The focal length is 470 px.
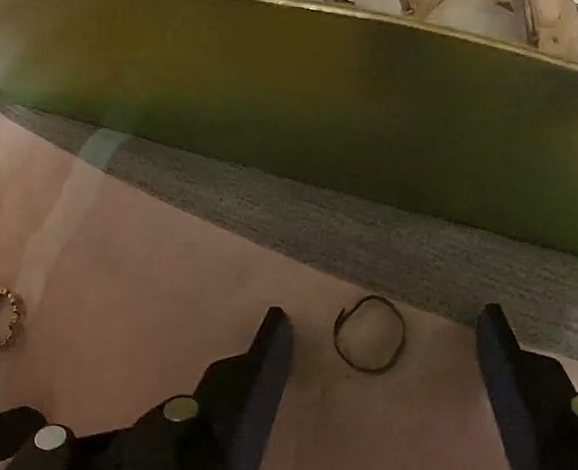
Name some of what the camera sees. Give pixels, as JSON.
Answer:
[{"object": "thin dark ring", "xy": [369, 335]}]

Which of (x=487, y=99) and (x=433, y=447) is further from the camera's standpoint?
(x=433, y=447)

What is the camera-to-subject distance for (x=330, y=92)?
0.096 metres

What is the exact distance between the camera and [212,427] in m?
0.081

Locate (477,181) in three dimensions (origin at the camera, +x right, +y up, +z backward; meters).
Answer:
(0.044, 0.013, -0.105)

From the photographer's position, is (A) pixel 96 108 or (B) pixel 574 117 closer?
(B) pixel 574 117

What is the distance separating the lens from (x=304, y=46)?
0.280 ft

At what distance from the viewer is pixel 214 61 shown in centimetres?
10.1

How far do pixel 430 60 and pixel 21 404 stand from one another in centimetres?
15.5

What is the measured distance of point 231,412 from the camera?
84 mm

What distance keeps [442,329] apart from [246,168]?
7.7 centimetres

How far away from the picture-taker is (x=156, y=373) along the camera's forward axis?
0.129m

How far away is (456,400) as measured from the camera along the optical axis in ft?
0.372

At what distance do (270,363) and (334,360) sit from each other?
2.5cm

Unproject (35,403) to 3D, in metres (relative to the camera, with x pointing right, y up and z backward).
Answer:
(-0.085, -0.055, -0.131)

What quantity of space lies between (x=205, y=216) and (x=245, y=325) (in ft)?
0.120

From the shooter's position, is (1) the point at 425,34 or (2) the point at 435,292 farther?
(2) the point at 435,292

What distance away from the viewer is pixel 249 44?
0.297 feet
